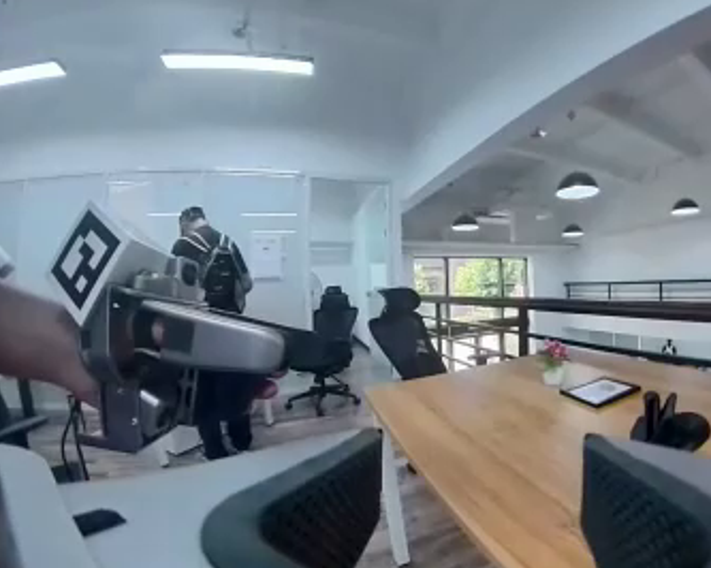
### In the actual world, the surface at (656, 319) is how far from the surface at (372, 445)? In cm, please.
142.1

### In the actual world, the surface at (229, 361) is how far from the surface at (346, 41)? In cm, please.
365.1

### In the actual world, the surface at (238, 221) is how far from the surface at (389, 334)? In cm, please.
238.7

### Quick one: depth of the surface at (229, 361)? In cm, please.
19.9

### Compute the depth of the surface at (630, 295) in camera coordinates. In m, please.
4.858

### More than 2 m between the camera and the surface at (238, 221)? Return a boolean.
True

